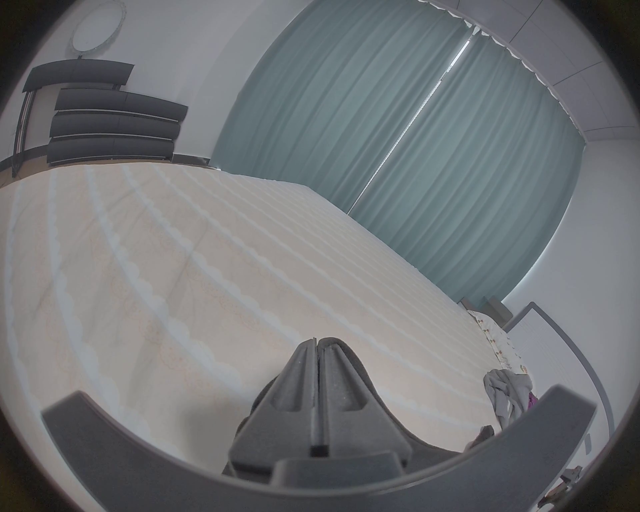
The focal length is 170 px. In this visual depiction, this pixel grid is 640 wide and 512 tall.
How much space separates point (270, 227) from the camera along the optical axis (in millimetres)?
355

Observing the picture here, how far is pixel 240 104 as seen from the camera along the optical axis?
4.312 ft

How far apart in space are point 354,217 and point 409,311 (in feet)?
3.462

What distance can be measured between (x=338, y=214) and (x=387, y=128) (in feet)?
2.805

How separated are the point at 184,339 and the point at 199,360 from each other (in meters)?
0.022

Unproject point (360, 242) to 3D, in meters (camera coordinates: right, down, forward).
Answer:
(0.165, -0.055, 0.686)

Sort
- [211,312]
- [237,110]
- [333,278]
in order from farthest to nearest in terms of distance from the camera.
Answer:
[237,110] → [333,278] → [211,312]

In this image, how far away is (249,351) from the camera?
0.139 m

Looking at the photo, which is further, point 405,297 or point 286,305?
point 405,297

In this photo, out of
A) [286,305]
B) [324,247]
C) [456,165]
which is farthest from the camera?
[456,165]

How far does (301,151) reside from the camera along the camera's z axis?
131.7cm

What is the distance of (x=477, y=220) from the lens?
104.9 cm

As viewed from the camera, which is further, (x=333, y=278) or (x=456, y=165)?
(x=456, y=165)

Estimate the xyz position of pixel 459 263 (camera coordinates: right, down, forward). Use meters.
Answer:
(1.161, 0.064, 1.192)

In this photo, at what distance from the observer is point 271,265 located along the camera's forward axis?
25.5 centimetres

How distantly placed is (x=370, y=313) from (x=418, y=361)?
0.430 ft

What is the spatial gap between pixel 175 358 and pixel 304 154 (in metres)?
1.536

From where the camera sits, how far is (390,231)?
1.306 meters

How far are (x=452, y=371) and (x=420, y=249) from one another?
3.765 ft

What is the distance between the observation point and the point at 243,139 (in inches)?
56.43

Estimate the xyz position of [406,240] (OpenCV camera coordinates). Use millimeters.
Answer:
(695, -122, 1286)

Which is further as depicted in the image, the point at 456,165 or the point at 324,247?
the point at 456,165

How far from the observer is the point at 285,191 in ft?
2.237
